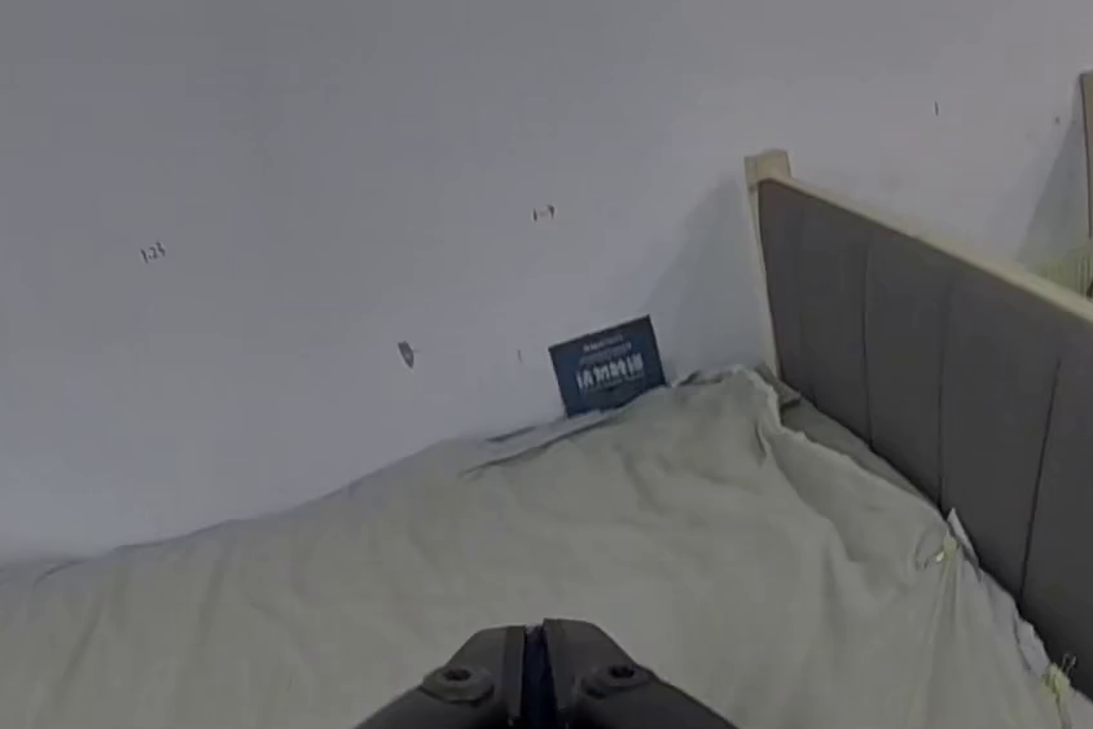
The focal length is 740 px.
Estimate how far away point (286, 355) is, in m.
1.13
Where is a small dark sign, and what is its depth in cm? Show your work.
Location: (604, 370)
Endpoints: (558, 382), (659, 354)
Apparent size = sqrt((659 - 558)**2 + (382 - 354)**2) = 105 px
Real size ~ 17.7 cm
Distance from the camera = focal length * real size / apparent size = 740 * 17.7 / 105 = 124.7 cm
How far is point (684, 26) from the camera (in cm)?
107.1
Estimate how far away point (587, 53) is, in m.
1.06
